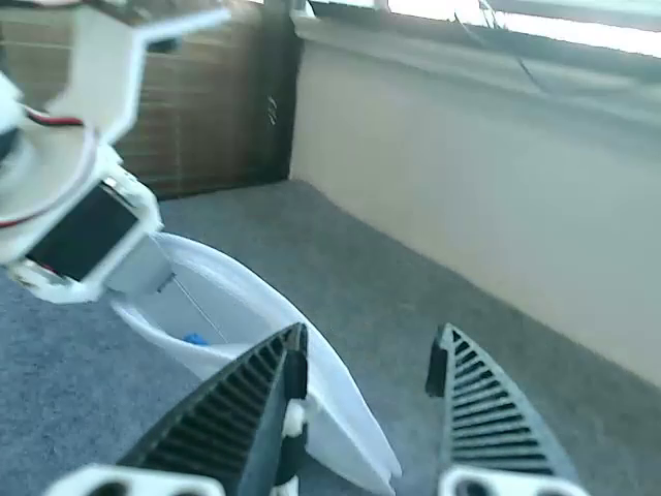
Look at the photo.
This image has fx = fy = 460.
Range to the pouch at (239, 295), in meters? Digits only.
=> 0.215
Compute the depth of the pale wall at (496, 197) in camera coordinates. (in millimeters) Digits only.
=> 520
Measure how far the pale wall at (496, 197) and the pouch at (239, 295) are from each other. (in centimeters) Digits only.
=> 38.4
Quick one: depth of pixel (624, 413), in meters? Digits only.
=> 0.414
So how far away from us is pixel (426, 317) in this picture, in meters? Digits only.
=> 0.503
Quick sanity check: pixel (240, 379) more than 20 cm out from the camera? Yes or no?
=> no
